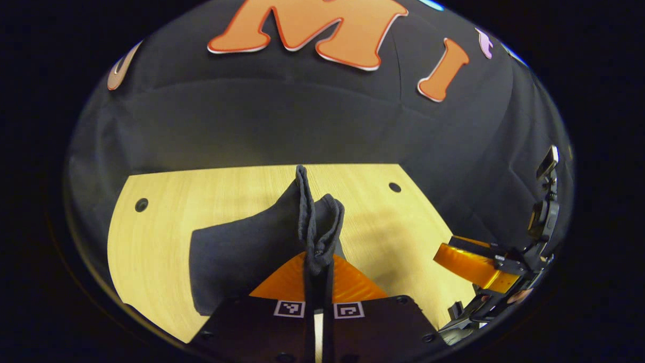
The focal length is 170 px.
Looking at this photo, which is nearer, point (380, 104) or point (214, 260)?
point (214, 260)

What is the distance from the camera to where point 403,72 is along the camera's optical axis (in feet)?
1.010

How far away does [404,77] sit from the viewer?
1.061ft

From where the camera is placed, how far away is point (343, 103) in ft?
1.228

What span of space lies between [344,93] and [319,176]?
11.43 inches

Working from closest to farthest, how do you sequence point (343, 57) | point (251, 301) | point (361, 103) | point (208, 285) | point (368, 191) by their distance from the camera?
point (251, 301) → point (208, 285) → point (343, 57) → point (361, 103) → point (368, 191)

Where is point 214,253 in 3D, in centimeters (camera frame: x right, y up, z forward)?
(-19.8, -14.9, 23.9)

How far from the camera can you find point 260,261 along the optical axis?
0.254m

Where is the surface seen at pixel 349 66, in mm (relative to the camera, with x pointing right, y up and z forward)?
(59, 280, 283)

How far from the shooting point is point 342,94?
0.348 metres

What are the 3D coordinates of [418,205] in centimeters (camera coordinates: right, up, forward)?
(35.3, -10.0, 54.9)

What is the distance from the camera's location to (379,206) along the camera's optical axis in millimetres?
503

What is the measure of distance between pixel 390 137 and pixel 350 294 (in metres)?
0.563

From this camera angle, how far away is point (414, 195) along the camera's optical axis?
23.20 inches

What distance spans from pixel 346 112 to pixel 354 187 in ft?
0.861

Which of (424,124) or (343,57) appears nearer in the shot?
(343,57)

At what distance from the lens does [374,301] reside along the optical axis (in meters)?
0.063

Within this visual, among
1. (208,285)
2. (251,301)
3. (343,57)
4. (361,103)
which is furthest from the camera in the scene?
(361,103)

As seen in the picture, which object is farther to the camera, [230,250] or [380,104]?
[380,104]

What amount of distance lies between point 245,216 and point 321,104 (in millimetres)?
340

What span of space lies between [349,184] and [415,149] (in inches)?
14.16

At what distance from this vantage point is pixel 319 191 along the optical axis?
0.485 meters
